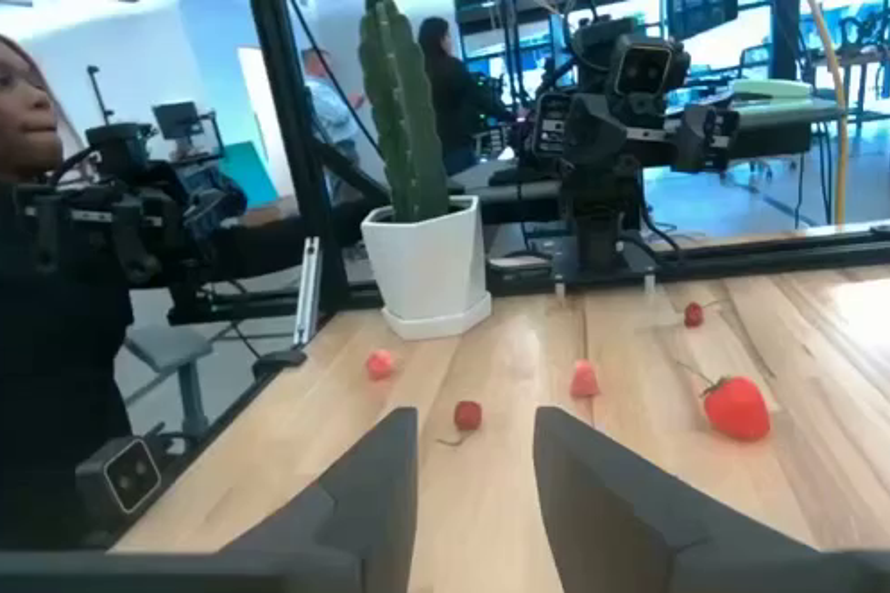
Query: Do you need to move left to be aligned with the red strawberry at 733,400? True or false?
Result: false
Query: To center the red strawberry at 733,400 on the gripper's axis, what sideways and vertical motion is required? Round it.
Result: Right by 8 inches / down by 5 inches.
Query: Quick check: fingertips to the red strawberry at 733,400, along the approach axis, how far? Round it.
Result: Approx. 10 inches.
